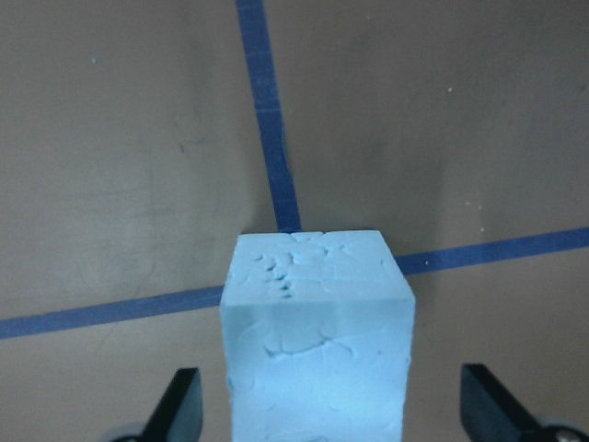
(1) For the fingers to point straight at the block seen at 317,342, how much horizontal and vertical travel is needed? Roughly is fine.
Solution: Left: 0 inches / up: 1 inch
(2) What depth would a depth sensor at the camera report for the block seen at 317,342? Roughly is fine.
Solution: 5 inches
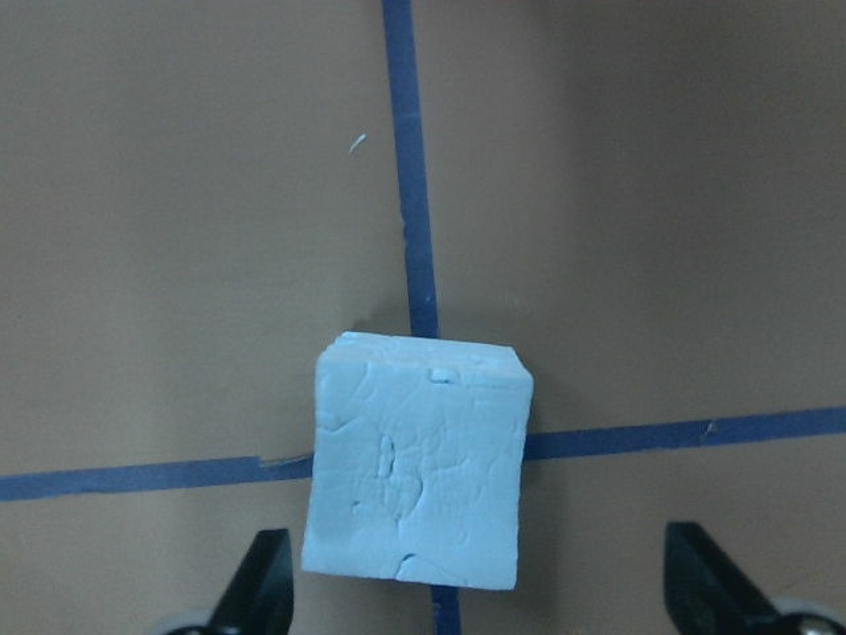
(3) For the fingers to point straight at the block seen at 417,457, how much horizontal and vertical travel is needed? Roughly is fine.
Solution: Left: 1 inch / up: 1 inch
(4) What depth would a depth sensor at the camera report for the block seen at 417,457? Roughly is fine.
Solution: 6 inches
